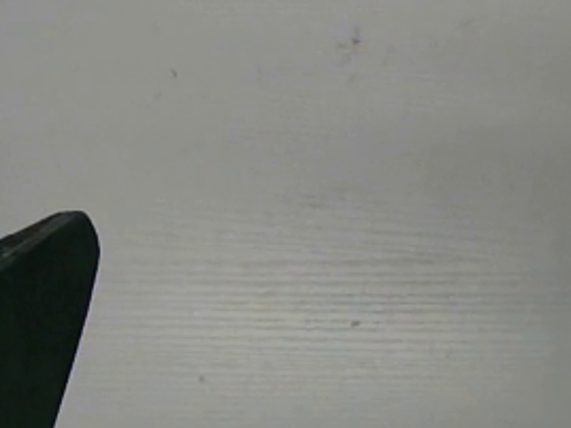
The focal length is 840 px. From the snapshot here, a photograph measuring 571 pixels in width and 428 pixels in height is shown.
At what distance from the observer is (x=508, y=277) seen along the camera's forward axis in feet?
1.282

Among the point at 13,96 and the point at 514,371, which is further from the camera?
the point at 13,96

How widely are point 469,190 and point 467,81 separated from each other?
0.057 metres

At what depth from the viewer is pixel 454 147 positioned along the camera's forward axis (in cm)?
40.8

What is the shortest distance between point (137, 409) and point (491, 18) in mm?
259

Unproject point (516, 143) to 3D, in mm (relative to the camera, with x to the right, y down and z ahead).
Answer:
(115, -35, 405)

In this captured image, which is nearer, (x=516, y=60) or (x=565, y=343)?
(x=565, y=343)

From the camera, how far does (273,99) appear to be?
423 millimetres

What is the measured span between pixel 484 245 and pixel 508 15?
4.86 inches

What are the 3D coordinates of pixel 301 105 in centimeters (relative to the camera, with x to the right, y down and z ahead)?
(0.9, -5.5, 42.1)

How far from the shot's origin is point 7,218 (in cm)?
42.2

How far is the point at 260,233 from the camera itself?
408 mm

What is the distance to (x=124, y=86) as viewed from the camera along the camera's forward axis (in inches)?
17.04

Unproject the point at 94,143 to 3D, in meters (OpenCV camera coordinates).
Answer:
(-0.094, -0.036, 0.427)

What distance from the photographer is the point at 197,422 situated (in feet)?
1.282

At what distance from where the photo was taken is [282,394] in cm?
39.0

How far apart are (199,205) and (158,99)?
6.1 centimetres

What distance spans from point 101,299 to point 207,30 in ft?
0.477

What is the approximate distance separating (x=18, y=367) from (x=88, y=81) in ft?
1.079

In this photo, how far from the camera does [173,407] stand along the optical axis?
0.394m
